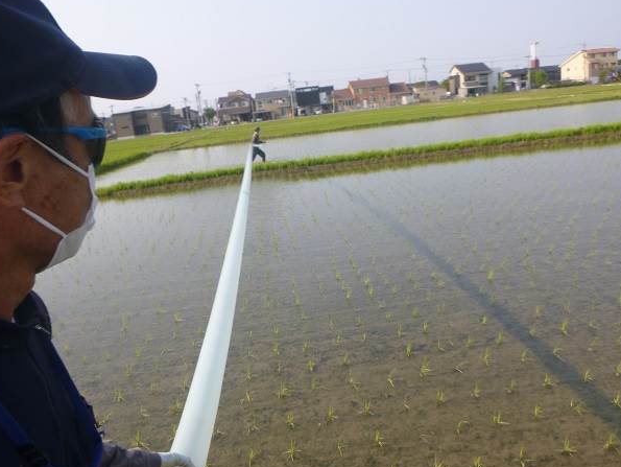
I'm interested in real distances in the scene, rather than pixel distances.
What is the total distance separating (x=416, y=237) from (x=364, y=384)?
406cm

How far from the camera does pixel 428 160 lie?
15.1 metres

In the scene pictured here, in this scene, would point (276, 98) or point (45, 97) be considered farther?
point (276, 98)

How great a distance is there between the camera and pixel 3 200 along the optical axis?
83 cm

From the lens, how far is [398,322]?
481cm

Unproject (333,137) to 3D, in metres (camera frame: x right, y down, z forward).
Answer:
(1.19, -5.01, 26.10)

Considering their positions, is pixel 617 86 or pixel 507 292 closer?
pixel 507 292

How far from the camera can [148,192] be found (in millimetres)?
15079

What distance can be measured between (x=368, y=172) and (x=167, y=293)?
914 cm

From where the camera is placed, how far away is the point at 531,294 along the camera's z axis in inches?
202

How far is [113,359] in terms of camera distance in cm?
472

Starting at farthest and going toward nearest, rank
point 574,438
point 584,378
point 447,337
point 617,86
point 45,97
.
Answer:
point 617,86
point 447,337
point 584,378
point 574,438
point 45,97

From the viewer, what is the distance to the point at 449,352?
416 cm

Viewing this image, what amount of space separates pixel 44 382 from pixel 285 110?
7557 cm

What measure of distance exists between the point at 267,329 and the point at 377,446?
2.07m

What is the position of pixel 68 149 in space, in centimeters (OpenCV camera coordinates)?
(-47, -16, 96)

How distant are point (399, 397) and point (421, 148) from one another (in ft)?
43.1

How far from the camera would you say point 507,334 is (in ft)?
14.2

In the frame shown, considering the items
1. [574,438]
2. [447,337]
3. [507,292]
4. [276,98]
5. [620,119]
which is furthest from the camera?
[276,98]

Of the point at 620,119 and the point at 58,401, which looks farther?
the point at 620,119

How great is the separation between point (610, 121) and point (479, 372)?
59.3 feet

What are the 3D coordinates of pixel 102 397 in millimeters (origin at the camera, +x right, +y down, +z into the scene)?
(-1720, 1356, 4045)

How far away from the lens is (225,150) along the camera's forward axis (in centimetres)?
2570
